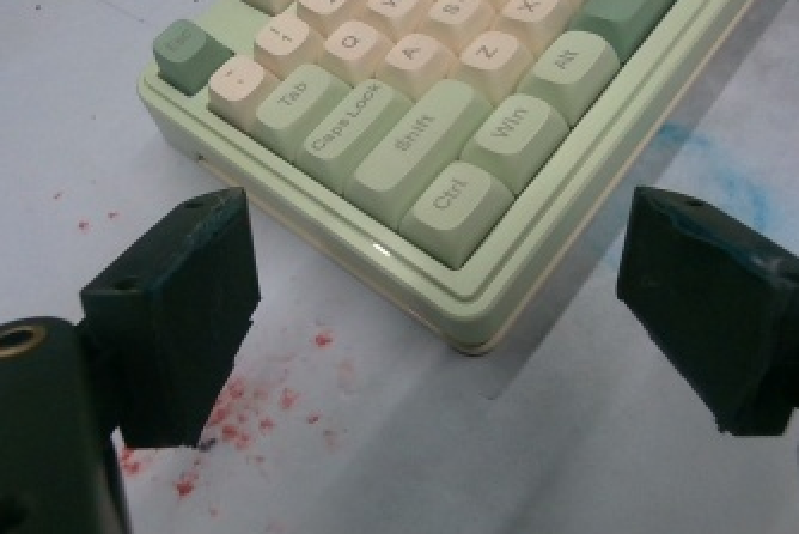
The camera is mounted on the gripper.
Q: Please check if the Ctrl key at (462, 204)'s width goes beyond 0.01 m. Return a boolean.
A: true
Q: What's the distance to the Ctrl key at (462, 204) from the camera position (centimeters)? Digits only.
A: 11.6
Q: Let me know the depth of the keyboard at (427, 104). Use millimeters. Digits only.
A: 131
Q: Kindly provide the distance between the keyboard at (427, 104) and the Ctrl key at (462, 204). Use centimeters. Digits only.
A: 3.2
